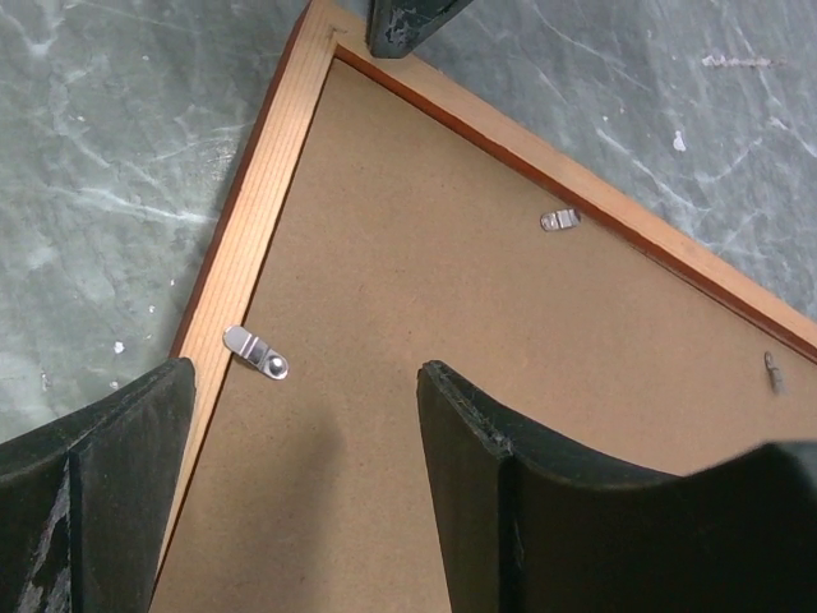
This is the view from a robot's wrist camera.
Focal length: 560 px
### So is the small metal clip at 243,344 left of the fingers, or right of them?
left

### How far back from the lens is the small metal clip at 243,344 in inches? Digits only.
6.4

